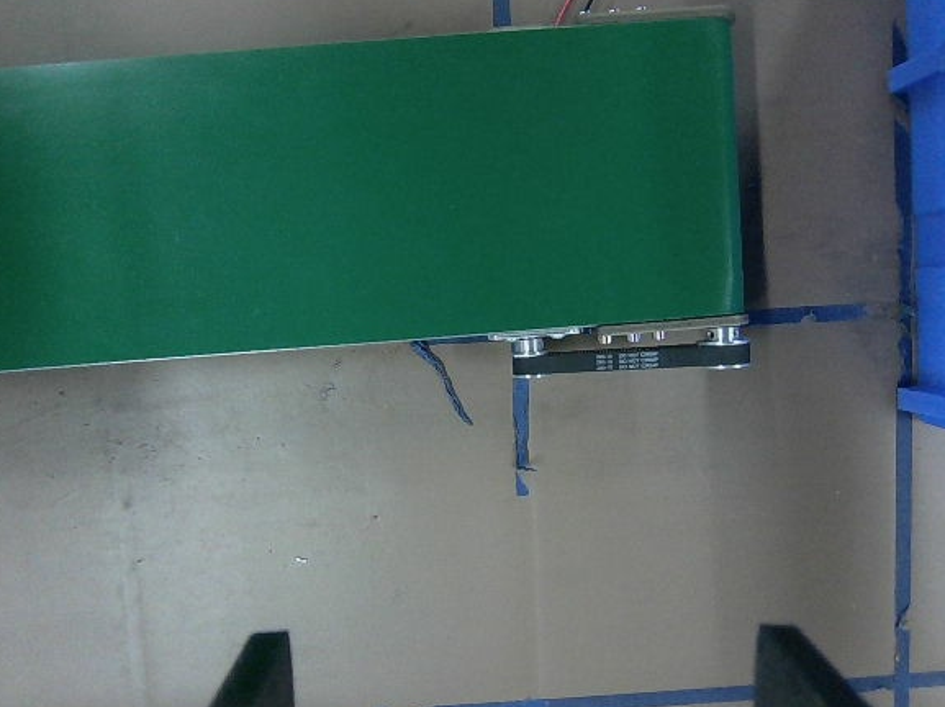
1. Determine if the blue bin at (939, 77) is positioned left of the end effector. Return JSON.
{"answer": false}
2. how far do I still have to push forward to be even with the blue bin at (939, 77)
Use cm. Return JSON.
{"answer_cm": 27.8}
